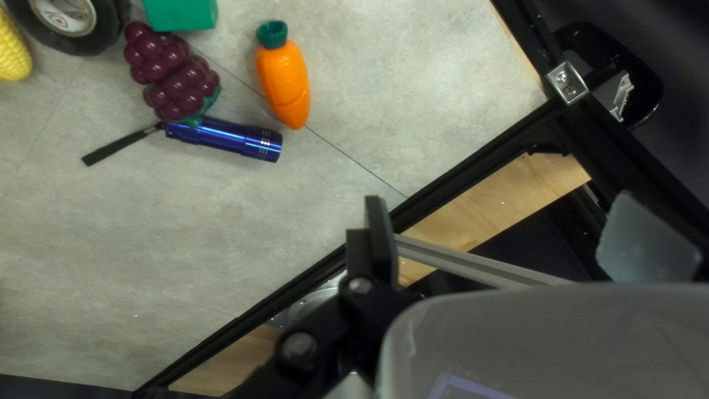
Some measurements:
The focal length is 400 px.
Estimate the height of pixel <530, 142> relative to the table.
1.0 inches
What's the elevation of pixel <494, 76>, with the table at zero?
0.0 inches
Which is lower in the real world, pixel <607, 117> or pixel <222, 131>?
pixel <222, 131>
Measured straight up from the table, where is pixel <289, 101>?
1.2 inches
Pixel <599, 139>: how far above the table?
2.4 inches
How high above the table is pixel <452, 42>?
0.0 inches
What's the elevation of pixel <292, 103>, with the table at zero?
1.2 inches
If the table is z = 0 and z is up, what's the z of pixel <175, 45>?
0.9 inches
